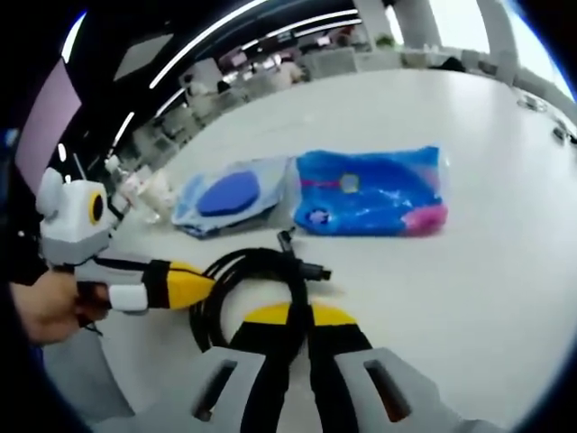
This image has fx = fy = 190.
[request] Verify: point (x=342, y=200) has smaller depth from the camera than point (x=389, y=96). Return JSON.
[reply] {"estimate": true}
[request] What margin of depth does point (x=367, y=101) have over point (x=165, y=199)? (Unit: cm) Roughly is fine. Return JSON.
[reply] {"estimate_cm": 7}
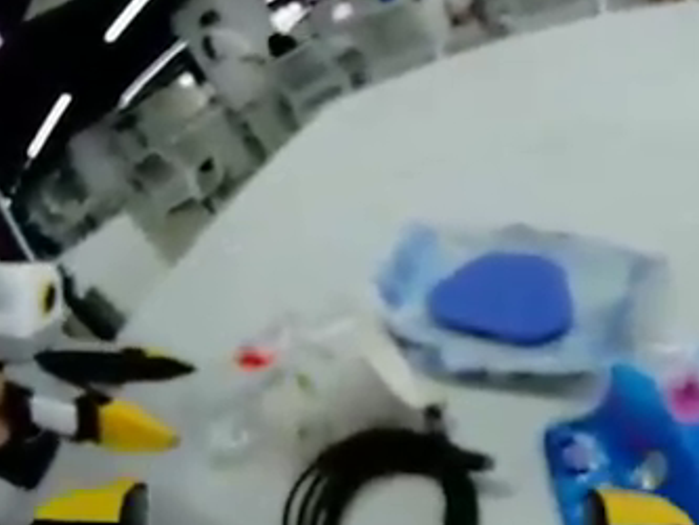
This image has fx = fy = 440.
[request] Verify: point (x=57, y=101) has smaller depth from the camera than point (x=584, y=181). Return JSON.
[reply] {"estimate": false}
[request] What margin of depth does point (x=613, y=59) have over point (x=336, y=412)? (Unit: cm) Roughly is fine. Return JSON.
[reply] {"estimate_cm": 29}
